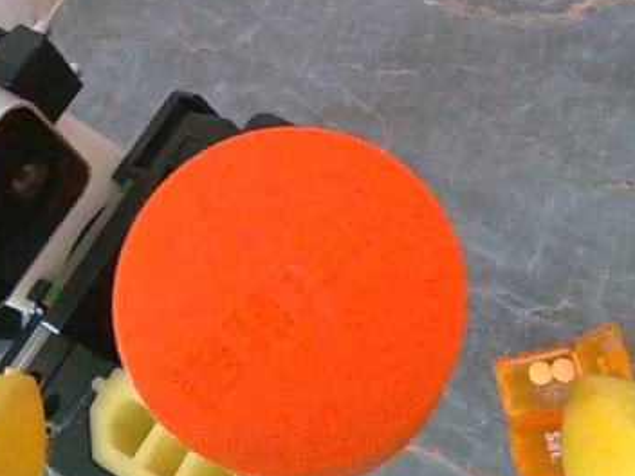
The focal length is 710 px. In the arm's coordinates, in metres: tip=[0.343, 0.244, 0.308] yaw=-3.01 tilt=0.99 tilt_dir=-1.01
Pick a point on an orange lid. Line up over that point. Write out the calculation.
Orange lid: at (291, 280)
Going straight down, the gripper lands at: (304, 408)
Offset right in the image ≈ 0.001 m
Offset up in the image ≈ 0.016 m
Image right, in the arm's axes = (cos(yaw), sin(yaw)) = (cos(-3.01), sin(-3.01)) = (-0.991, -0.131)
Image up, in the arm's axes = (-sin(yaw), cos(yaw)) = (0.131, -0.991)
Move = offset right × image right + offset up × image up = 0.001 × (-0.991, -0.131) + 0.016 × (0.131, -0.991) = (0.001, -0.016) m
New position = tip + move = (0.343, 0.244) + (0.001, -0.016) = (0.344, 0.228) m
Distance to move = √(0.001² + (-0.016)²) = 0.016 m
Lined up before moving (within 0.02 m)? 0.016 < 0.02, so yes
